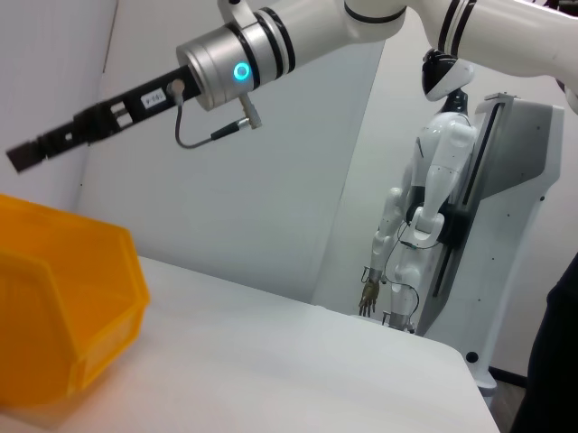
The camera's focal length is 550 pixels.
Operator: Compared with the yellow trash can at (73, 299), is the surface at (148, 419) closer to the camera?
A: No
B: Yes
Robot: B: Yes
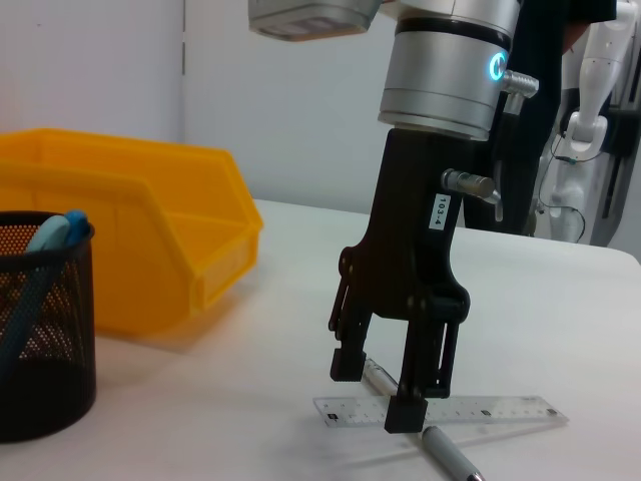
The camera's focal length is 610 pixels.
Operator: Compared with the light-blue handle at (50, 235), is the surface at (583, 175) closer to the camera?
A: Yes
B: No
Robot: B: No
